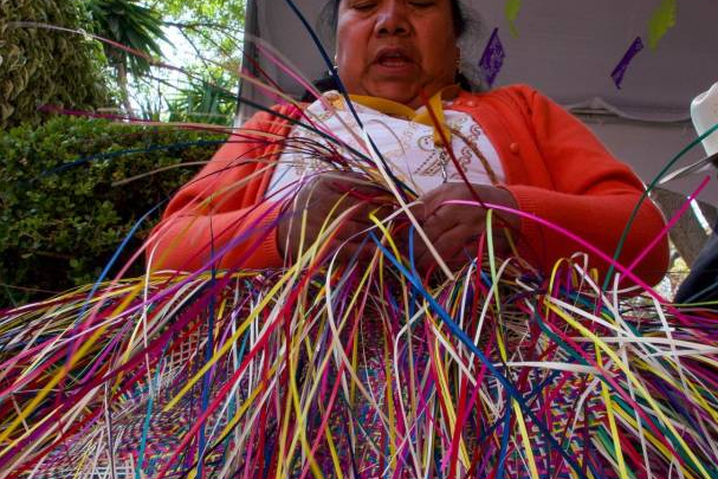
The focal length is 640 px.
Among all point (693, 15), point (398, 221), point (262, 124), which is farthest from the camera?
point (693, 15)

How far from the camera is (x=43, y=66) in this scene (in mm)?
2273

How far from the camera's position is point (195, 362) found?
24.0 inches

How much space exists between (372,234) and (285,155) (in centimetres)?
33

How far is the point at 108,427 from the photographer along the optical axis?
50 cm

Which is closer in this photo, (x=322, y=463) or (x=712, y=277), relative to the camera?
(x=322, y=463)

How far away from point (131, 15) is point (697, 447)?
546cm

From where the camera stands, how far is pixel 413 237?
614mm

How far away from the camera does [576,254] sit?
604 mm

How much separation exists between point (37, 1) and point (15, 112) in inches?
16.9

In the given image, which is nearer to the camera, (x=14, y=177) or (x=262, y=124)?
(x=262, y=124)

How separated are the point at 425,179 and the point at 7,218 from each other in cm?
108

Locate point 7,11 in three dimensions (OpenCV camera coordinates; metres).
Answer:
(-1.13, -0.74, 2.19)

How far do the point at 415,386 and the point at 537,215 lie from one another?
0.95 ft

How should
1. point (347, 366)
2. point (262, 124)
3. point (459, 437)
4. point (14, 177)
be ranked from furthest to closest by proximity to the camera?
point (14, 177), point (262, 124), point (347, 366), point (459, 437)

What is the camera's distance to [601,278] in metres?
0.77

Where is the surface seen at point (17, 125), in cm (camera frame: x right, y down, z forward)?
(-114, -38, 225)

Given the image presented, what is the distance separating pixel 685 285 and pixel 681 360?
672 mm

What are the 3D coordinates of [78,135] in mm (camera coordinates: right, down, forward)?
(-669, -248, 1596)

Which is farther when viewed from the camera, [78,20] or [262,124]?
[78,20]

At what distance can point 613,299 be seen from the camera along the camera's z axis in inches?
20.9

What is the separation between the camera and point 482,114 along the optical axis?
101cm

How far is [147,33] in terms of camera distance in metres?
5.27
